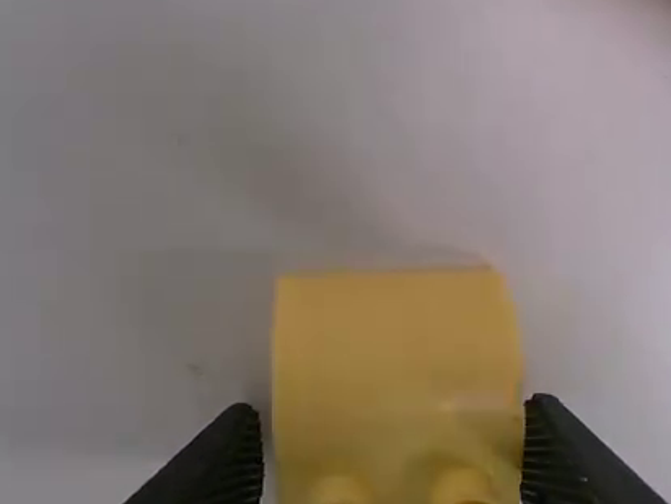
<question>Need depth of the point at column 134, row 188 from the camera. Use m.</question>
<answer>Depth: 0.085 metres.</answer>
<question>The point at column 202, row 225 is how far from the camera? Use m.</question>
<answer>Close to 0.088 metres.</answer>
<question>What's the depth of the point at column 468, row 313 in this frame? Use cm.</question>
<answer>Maybe 8.4 centimetres.</answer>
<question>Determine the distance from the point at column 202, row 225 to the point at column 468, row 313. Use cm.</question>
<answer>I get 3.7 centimetres.</answer>
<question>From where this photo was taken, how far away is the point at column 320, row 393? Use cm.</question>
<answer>That's 7.9 centimetres.</answer>
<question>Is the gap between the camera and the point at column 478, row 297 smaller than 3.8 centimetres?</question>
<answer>no</answer>
